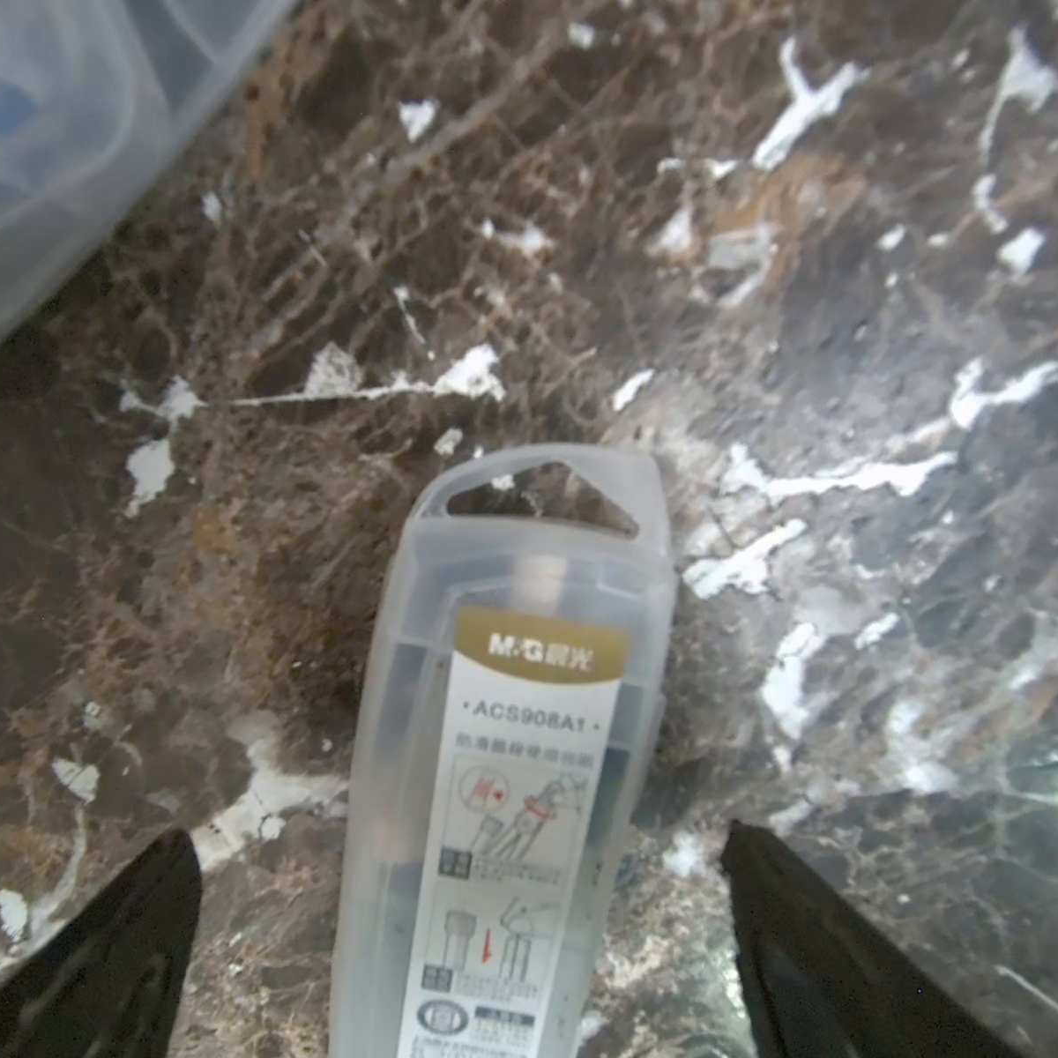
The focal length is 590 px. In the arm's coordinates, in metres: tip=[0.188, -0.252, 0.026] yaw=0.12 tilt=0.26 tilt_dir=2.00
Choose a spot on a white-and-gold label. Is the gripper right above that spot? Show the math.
White-and-gold label: pixel (515, 714)
Spot straight below the gripper: (462, 863)
Error right in the image ≈ 0.008 m
Error up in the image ≈ 0.025 m
Image right, in the arm's axes = (cos(yaw), sin(yaw)) = (cos(0.12), sin(0.12)) = (0.993, 0.120)
Image up, in the arm's axes = (-sin(yaw), cos(yaw)) = (-0.120, 0.993)
Move = error right * image right + error up * image up = 0.008 * (0.993, 0.120) + 0.025 * (-0.120, 0.993) = (0.005, 0.026) m
Target = tip + move = (0.188, -0.252) + (0.005, 0.026) = (0.193, -0.226) m
Distance to move = sqrt(0.005^2 + 0.026^2) = 0.026 m
Lined up (within 0.02 m)? 0.026 >= 0.02, so no
